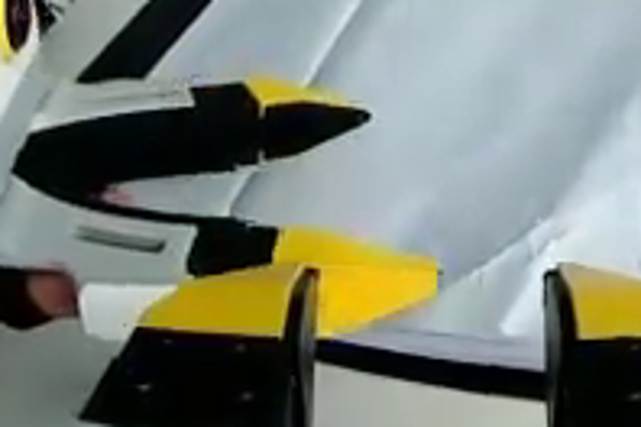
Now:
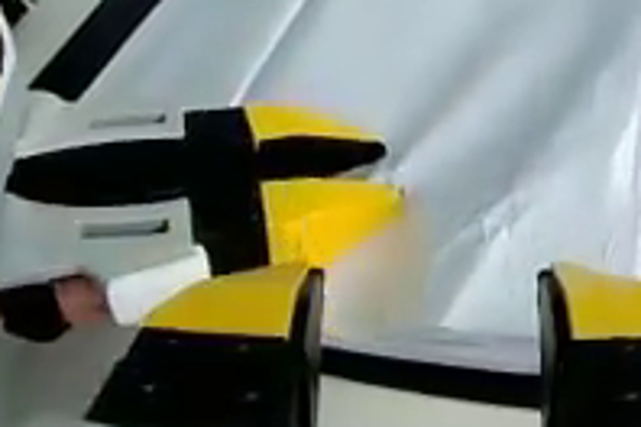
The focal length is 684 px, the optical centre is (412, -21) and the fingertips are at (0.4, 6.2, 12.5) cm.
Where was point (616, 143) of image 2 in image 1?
out of view
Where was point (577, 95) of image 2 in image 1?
[606, 122]
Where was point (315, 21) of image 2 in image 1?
[356, 43]
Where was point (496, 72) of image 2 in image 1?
[526, 99]
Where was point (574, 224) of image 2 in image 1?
[603, 241]
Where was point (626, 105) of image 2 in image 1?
out of view
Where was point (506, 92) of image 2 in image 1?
[535, 117]
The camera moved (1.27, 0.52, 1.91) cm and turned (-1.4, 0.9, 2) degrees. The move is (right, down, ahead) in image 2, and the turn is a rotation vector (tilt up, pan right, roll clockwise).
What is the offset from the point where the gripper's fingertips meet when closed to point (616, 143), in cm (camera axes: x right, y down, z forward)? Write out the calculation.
Match in image 1: out of view, so can't triangulate
Depth ≈ 18.9 cm
Right of the camera ≈ 5.9 cm
Down from the camera ≈ 4.8 cm
From the fingertips = (right, down, depth) - fingertips = (5.9, 4.8, 18.9) - (0.4, 6.2, 12.5) = (5.5, -1.4, 6.4) cm
Would the fingertips close on that exact spot? no
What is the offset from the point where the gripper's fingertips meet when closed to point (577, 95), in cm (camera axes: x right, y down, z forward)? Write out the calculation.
Match in image 1: (606, 122)
Lens distortion: too large to triangulate
Depth ≈ 21.4 cm
Right of the camera ≈ 5.3 cm
Down from the camera ≈ 3.7 cm
From the fingertips = (right, down, depth) - fingertips = (5.3, 3.7, 21.4) - (0.4, 6.2, 12.5) = (4.9, -2.5, 8.9) cm
Would the fingertips close on that exact spot? no
